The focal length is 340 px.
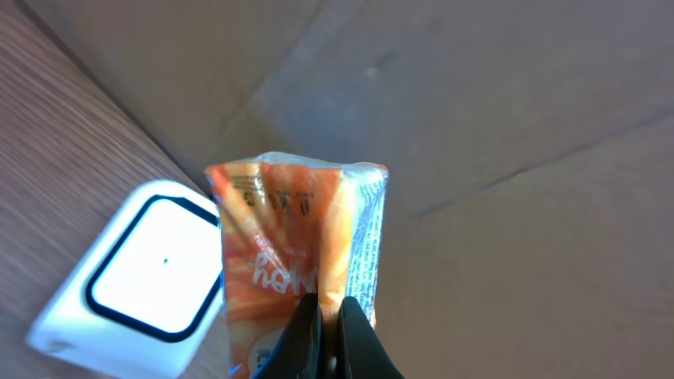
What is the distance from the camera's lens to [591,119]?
16.9cm

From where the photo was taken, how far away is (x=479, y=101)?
0.616ft

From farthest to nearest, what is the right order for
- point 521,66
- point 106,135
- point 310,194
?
point 106,135
point 521,66
point 310,194

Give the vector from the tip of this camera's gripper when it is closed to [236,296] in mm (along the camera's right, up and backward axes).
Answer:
(-32, 0, -16)

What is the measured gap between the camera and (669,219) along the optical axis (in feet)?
0.59

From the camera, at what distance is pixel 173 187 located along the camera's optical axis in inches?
9.18

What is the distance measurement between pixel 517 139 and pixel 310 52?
0.442 feet

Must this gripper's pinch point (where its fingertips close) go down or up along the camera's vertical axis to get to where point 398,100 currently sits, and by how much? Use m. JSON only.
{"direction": "up", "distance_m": 0.088}

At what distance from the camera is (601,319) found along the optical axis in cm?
23.4

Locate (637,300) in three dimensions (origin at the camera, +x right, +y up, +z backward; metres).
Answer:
(0.192, -0.071, -0.214)

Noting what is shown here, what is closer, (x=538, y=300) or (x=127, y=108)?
(x=538, y=300)

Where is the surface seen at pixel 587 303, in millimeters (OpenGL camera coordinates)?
(174, -79, -232)

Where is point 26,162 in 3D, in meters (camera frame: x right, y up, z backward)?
(-0.239, 0.020, -0.263)

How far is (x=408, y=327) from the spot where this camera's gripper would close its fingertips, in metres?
0.28

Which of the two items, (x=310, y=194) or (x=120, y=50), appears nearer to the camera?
(x=310, y=194)

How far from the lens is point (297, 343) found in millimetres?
66

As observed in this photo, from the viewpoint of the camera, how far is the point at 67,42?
12.58 inches

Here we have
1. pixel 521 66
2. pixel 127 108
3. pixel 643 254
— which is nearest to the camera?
pixel 521 66

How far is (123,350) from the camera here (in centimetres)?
20.9

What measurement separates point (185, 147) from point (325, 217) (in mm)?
289

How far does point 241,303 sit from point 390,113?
5.92 inches

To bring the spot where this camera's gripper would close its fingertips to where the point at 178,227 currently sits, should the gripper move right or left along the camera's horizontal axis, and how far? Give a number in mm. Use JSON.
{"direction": "left", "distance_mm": 105}

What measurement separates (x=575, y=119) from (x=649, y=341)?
173 mm

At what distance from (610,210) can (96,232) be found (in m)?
0.36

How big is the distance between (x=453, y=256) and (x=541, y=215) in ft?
0.24

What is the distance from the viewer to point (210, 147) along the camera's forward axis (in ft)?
1.05

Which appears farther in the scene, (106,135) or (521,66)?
(106,135)
